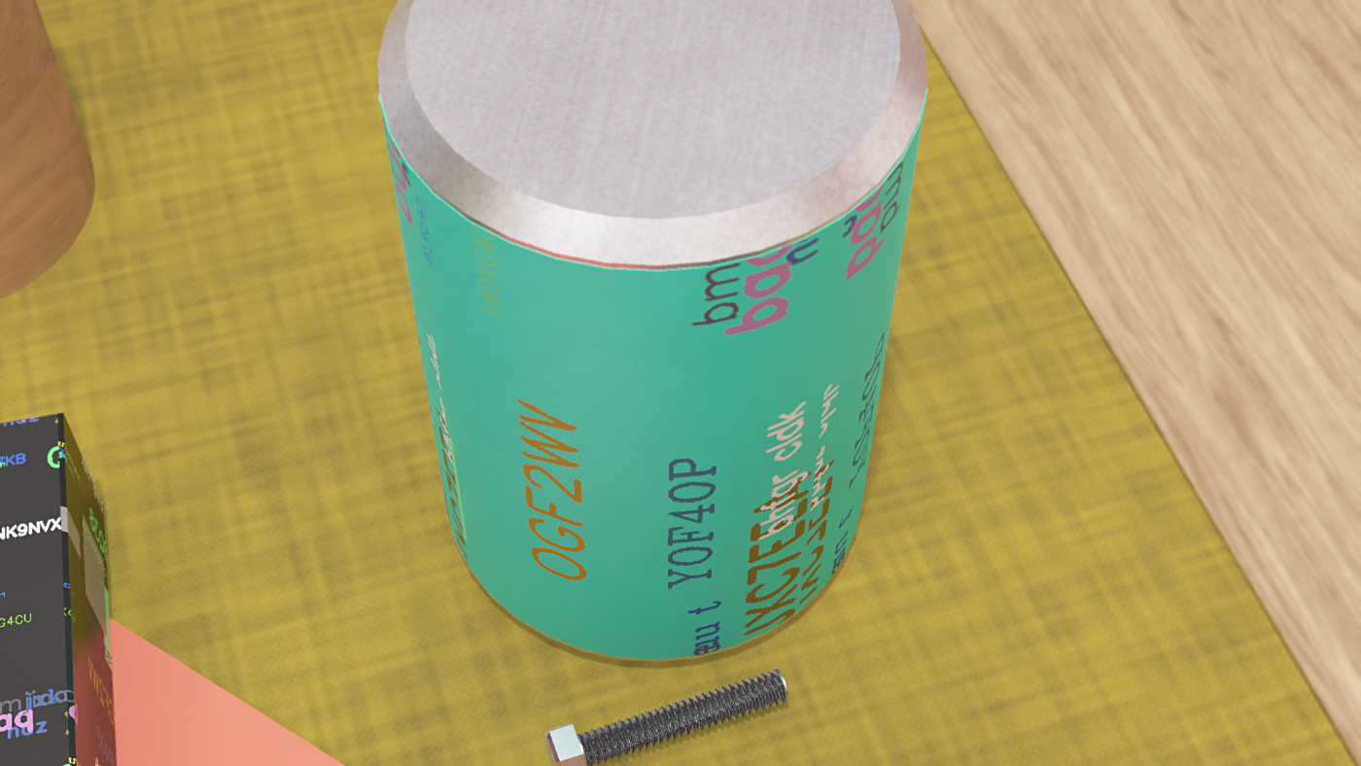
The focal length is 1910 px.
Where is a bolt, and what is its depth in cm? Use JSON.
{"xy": [665, 721], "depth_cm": 30.8}
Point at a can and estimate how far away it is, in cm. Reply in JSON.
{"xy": [652, 295], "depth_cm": 24.0}
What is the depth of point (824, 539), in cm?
31.0
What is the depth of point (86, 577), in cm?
30.7
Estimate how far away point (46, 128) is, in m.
0.356
